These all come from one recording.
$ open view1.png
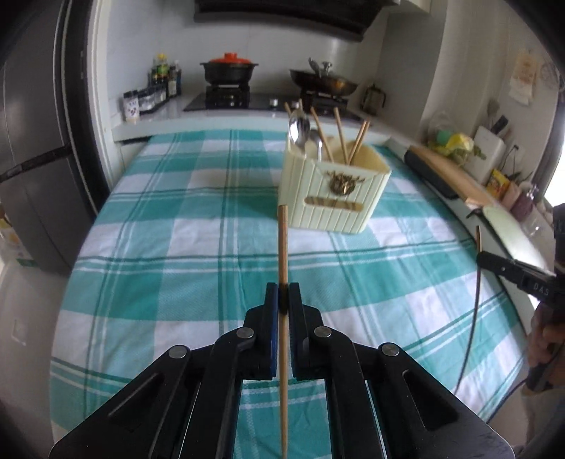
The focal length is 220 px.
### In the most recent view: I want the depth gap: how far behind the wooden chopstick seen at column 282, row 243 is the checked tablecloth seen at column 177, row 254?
14.2 centimeters

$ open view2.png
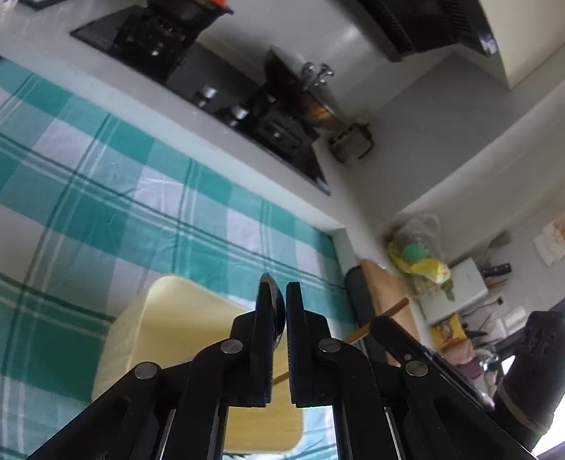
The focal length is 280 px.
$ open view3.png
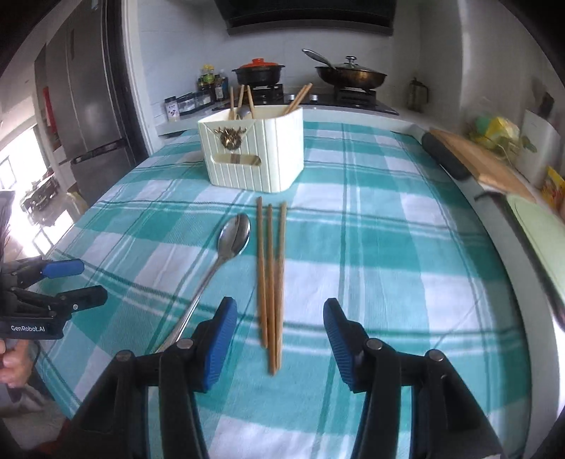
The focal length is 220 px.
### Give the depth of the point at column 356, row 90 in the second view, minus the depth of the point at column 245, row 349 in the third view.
84.3 centimeters

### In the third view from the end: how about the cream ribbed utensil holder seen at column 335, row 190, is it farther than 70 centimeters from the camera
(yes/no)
no

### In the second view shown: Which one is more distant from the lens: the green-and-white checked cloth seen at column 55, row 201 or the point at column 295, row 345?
the green-and-white checked cloth seen at column 55, row 201

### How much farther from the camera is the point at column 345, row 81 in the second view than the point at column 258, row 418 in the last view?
85.3 centimeters

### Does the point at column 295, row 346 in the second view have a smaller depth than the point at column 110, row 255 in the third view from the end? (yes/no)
yes

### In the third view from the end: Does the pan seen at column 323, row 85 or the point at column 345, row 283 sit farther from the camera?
the pan seen at column 323, row 85

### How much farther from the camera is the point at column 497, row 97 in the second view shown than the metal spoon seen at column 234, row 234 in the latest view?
42.2 centimeters

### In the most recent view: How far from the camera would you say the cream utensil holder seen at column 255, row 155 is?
31.0 centimeters

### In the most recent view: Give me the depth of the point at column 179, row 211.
33.8 centimeters

